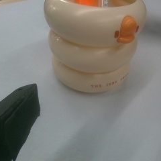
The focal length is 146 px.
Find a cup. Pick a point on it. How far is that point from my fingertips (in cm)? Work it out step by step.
Where the fingertips would meet: at (101, 90), depth ≈ 11.4 cm
Cup: at (94, 43), depth ≈ 12.3 cm
Forward = object depth - fingertip depth = 12.3 - 11.4 = 0.9 cm
Right of the fingertips ≈ -0.5 cm
Down from the fingertips ≈ -3.9 cm
Straight-line distance = sqrt(forward^2 + right^2 + down^2) = sqrt(0.9^2 + (-0.5)^2 + (-3.9)^2) = 4.0 cm
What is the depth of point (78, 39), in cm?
12.3
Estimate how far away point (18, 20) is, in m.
0.301
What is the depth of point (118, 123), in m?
0.155
